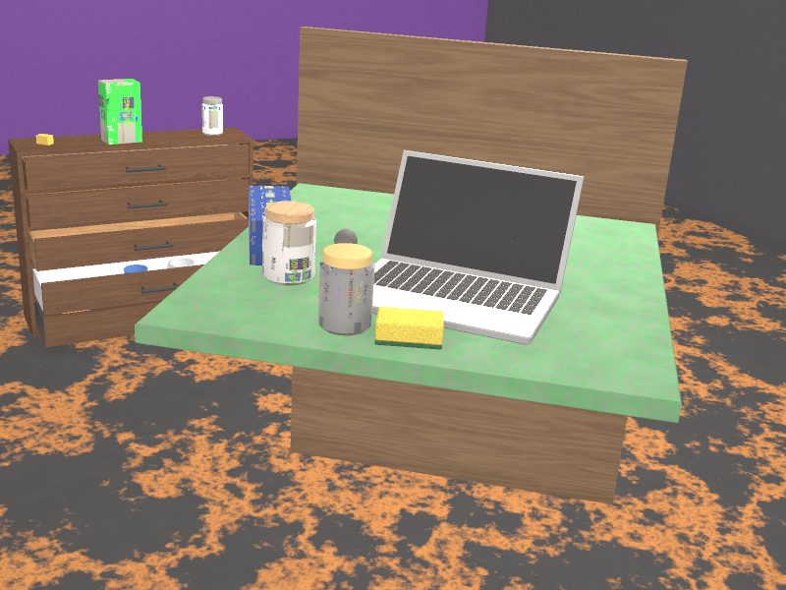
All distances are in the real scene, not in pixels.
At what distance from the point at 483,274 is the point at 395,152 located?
0.532 metres

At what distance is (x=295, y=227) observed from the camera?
4.808 feet

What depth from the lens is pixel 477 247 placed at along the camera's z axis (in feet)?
5.128

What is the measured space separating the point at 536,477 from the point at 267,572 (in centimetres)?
65.8

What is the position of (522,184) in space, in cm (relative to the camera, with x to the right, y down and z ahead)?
(20.6, -17.6, 155.3)

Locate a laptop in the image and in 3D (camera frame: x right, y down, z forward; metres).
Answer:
(477, 244), at (0.136, -0.081, 1.563)

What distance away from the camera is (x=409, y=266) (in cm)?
157.5

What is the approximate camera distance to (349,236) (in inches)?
64.53

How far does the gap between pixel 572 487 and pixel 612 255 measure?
682 mm

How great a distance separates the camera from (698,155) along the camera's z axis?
14.089 feet

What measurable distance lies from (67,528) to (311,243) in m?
0.918

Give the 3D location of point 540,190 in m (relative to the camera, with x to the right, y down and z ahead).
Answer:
(0.234, -0.166, 1.543)

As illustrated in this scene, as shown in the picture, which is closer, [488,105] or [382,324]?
[382,324]

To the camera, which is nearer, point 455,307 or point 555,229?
point 455,307

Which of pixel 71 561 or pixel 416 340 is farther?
pixel 71 561

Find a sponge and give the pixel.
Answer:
[410,327]

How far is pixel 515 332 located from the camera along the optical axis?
135.8 cm

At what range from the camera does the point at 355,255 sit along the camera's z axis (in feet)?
4.322

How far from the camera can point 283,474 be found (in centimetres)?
222.1
